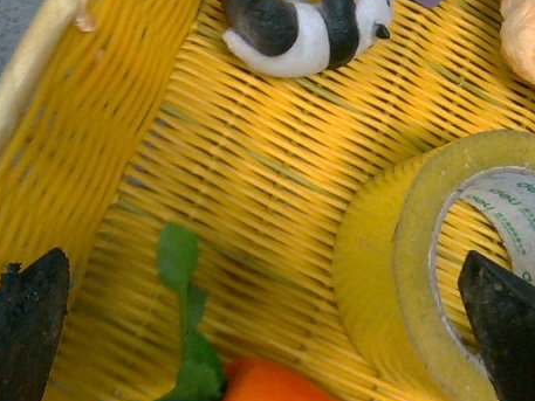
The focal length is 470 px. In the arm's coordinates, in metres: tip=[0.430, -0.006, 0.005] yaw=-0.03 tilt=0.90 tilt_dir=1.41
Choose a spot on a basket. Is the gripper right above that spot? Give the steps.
Basket: pixel (127, 125)
Spot straight below the gripper: (200, 308)
Offset right in the picture ~ -0.034 m
Offset up in the picture ~ 0.067 m
Picture right, in the arm's axes = (cos(yaw), sin(yaw)) = (cos(-0.03), sin(-0.03)) = (1.000, -0.030)
Picture up, in the arm's axes = (-sin(yaw), cos(yaw)) = (0.030, 1.000)
Move = offset right * picture right + offset up * picture up = -0.034 * (1.000, -0.030) + 0.067 * (0.030, 1.000) = (-0.032, 0.068) m
New position = tip + move = (0.430, -0.006) + (-0.032, 0.068) = (0.398, 0.062) m
Length of the move = sqrt((-0.032)**2 + 0.068**2) = 0.075 m
Lined up (within 0.02 m)? 0.075 >= 0.02, so no
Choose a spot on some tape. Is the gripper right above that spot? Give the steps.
Tape: pixel (525, 180)
Spot straight below the gripper: (200, 308)
Offset right in the picture ~ 0.120 m
Offset up in the picture ~ 0.049 m
Picture right, in the arm's axes = (cos(yaw), sin(yaw)) = (cos(-0.03), sin(-0.03)) = (1.000, -0.030)
Picture up, in the arm's axes = (-sin(yaw), cos(yaw)) = (0.030, 1.000)
Move = offset right * picture right + offset up * picture up = 0.120 * (1.000, -0.030) + 0.049 * (0.030, 1.000) = (0.121, 0.045) m
New position = tip + move = (0.430, -0.006) + (0.121, 0.045) = (0.551, 0.039) m
Length of the move = sqrt(0.121**2 + 0.045**2) = 0.129 m
Lined up (within 0.02 m)? 0.129 >= 0.02, so no
